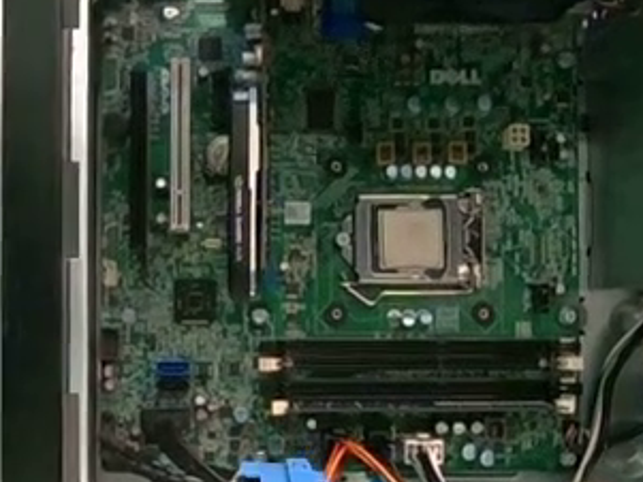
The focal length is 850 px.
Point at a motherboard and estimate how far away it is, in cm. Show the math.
Pixel: (342, 235)
Edge pixels: (333, 438), (346, 40)
Apparent size = sqrt((346 - 333)^2 + (438 - 40)^2) = 398 px
Physical size ≈ 20.2 cm
Depth = focal length * physical size / apparent size = 850 * 20.2 / 398 = 43.1 cm
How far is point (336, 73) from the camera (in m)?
0.431
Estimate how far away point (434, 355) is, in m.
0.424
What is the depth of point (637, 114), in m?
0.384
